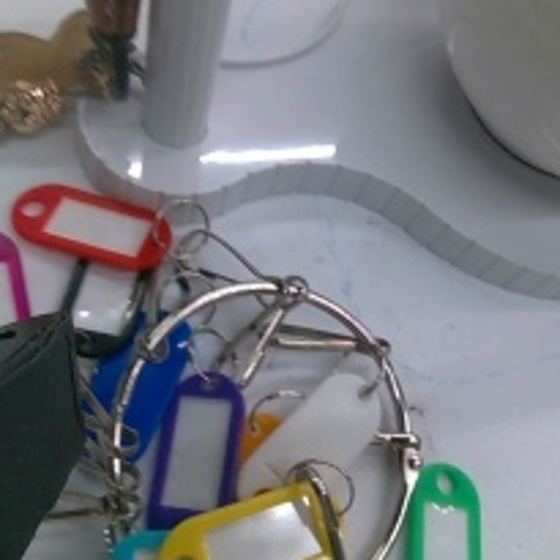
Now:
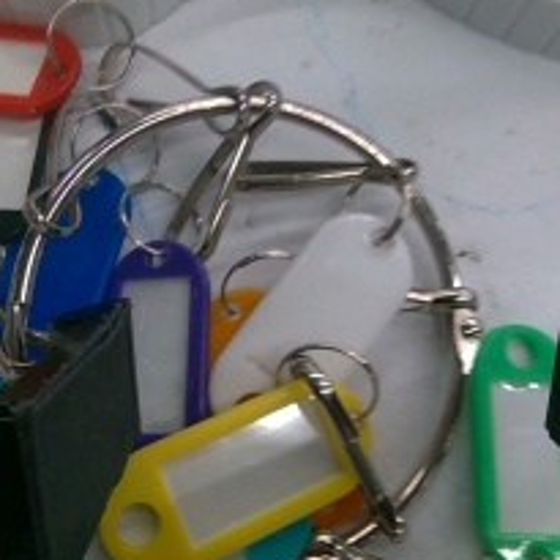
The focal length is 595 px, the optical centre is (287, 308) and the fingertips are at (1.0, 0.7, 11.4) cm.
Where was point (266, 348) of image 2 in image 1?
[279, 459]
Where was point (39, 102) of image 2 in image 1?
[140, 263]
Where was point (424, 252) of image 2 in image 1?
[388, 405]
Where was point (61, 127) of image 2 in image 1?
[153, 283]
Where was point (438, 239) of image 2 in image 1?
[397, 395]
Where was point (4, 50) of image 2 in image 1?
[116, 220]
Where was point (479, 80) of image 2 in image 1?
[434, 288]
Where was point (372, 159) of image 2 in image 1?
[362, 337]
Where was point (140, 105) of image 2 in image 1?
[208, 274]
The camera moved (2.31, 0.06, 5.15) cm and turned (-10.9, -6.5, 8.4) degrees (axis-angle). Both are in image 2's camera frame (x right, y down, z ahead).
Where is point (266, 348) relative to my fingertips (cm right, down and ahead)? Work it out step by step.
In image 1: (279, 459)
Lens distortion: small
With the camera's turn undone = (279, 459) rotated by (10.9, 6.5, -8.4) degrees = (359, 338)
Shift in x = 359 - 266 = 93 px
Pixels from centre = 359 - 287 = 72 px
Depth = (focal length * move right - pixels from centre * move ahead) / shift = (595 * 2.31 - 72 * 5.15) / 93 = (1374.45 - 370.8) / 93 = 1003.65 / 93 = 10.8 cm
Right of the camera = (x - centre x) * depth / focal length = (266 - 287) * 10.8 / 595 = -0.4 cm
Down from the camera = (y - centre y) * depth / focal length = (348 - 308) * 10.8 / 595 = 0.7 cm
From the fingertips = (right, down, depth) - fingertips = (-0.4, 0.7, 10.8) - (1.0, 0.7, 11.4) = (-1.4, 0.0, -0.6) cm
Is that point where the fingertips would close? yes
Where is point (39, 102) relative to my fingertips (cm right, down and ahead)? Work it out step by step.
In image 1: (140, 263)
Lens distortion: small
With the camera's turn undone = (140, 263) rotated by (10.9, 6.5, -8.4) degrees = (193, 166)
Shift in x = 193 - 39 = 154 px
Pixels from centre = 193 - 287 = -94 px
Depth = (focal length * move right - pixels from centre * move ahead) / shift = (595 * 2.31 - (-94) * 5.15) / 154 = (1374.45 - (-484.1)) / 154 = 1858.55 / 154 = 12.1 cm
Right of the camera = (x - centre x) * depth / focal length = (39 - 287) * 12.1 / 595 = -5.0 cm
Down from the camera = (y - centre y) * depth / focal length = (102 - 308) * 12.1 / 595 = -4.2 cm
From the fingertips = (right, down, depth) - fingertips = (-5.0, -4.2, 12.1) - (1.0, 0.7, 11.4) = (-6.0, -4.9, 0.7) cm
Is that point where the fingertips would close? no
